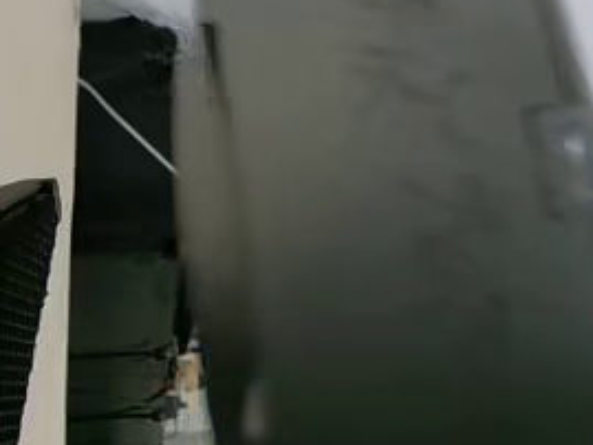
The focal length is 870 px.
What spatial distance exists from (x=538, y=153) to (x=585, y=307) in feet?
0.05

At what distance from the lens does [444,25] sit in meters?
0.08

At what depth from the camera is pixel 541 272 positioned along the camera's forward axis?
7.9 cm

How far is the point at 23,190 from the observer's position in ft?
0.31

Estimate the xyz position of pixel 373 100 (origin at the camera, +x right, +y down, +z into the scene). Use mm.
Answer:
(7, -12, 82)

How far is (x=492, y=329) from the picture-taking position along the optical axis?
0.251 feet

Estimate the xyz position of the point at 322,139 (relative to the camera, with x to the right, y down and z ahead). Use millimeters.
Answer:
(2, -8, 83)

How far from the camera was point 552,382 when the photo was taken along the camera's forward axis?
0.247 feet

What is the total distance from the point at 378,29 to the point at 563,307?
0.101 feet

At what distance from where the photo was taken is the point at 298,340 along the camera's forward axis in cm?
7.5

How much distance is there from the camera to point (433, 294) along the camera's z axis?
77 millimetres

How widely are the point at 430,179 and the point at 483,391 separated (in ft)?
0.06

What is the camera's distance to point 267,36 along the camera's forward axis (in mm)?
85

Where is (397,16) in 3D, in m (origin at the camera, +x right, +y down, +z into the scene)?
(0.010, -0.020, 0.084)

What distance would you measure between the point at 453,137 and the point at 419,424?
26 mm

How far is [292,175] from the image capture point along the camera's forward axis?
0.271 feet

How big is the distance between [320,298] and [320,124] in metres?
0.02
